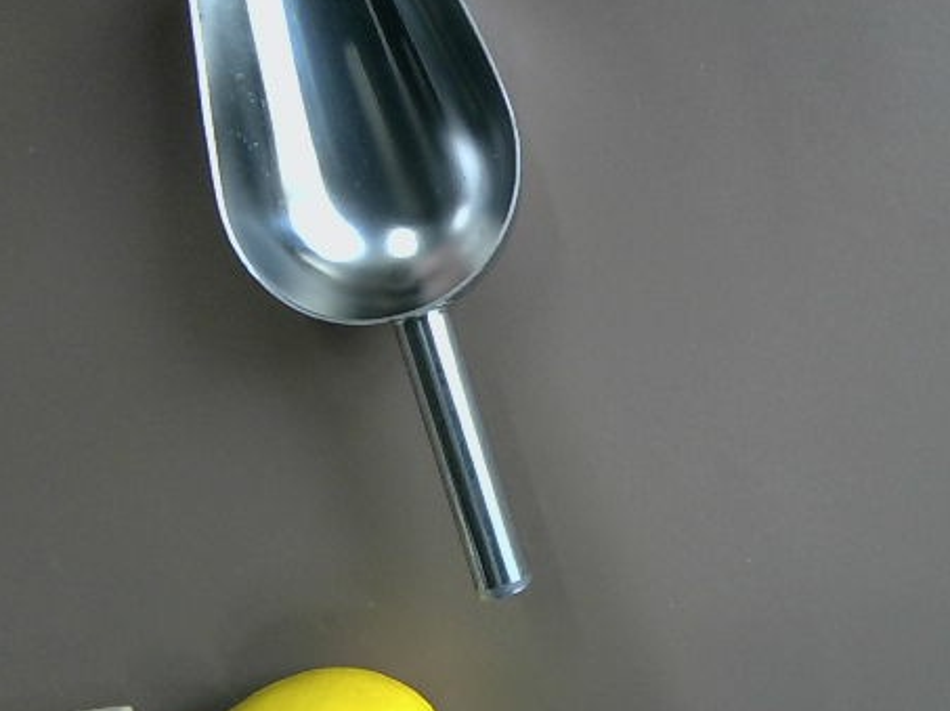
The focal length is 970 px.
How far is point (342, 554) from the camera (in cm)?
37.7
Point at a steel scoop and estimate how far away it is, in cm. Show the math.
Position in the image: (361, 141)
Endpoints: (244, 260), (506, 228)
Size in the image = sqrt((506 - 244)^2 + (260 - 228)^2) = 264 px
Real size: about 8.4 cm
Distance = focal length * real size / size in the image = 970 * 8.4 / 264 = 30.9 cm
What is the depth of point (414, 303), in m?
0.30
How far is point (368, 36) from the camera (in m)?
0.31
